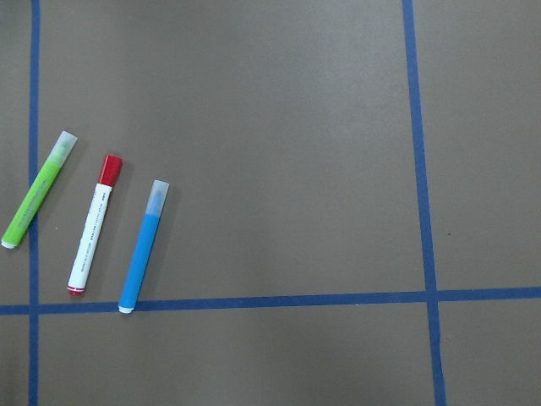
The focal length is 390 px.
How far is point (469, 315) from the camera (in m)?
0.360
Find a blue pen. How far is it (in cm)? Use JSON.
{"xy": [150, 220], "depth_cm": 38.4}
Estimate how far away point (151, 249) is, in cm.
39.3
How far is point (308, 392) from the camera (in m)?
0.366
